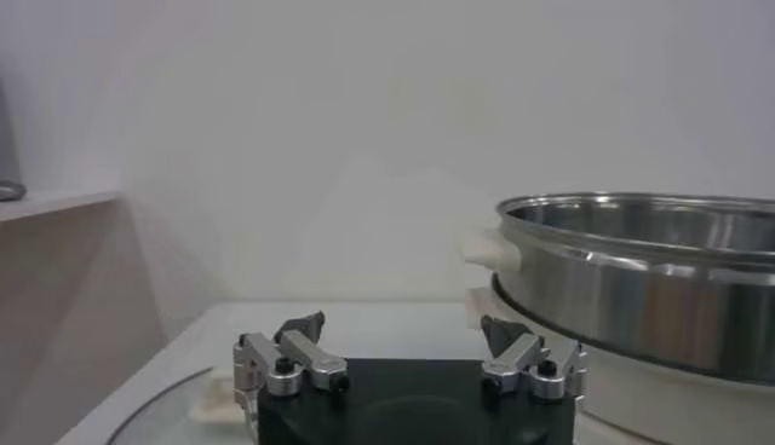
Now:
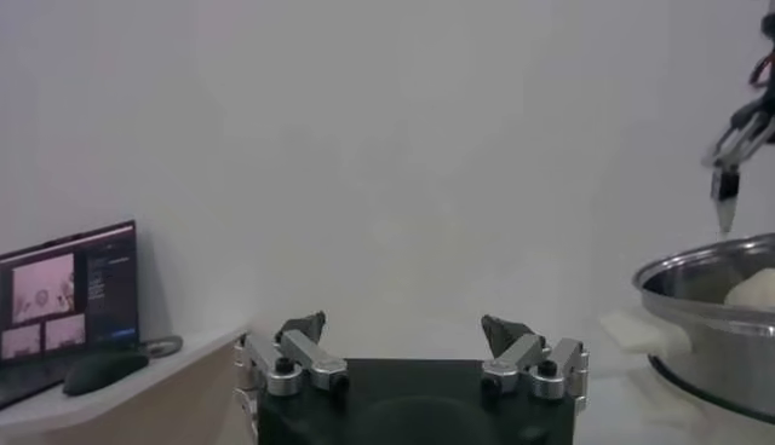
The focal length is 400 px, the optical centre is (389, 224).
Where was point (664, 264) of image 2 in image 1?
[530, 201]
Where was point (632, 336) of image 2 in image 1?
[479, 251]
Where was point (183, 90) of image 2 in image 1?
out of view
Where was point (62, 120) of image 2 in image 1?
out of view
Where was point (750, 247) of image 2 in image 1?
[602, 201]
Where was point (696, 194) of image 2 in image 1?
[584, 154]
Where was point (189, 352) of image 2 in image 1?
[34, 203]
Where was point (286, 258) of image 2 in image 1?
[170, 127]
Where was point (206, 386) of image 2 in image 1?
[57, 251]
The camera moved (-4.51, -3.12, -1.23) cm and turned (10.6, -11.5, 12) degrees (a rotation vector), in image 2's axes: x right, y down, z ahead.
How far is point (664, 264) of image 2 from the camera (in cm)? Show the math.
Match in image 1: (530, 201)
Lens distortion: small
Corrected for the turn = (530, 201) rotated by (-10.6, 11.5, -12) degrees = (627, 236)
Disparity in x = 627 − 664 = -37 px
Pixels from centre = 627 − 389 = 238 px
Depth = (focal length × move right − pixels from centre × move ahead) ÷ disparity = (400 × (-4.51) − 238 × (-1.23)) ÷ (-37) = (-1804 − (-292.74)) ÷ (-37) = -1511.26 ÷ (-37) = 40.8 cm
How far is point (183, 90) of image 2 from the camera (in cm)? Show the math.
Match in image 1: out of view, so can't triangulate
Depth ≈ 78.0 cm
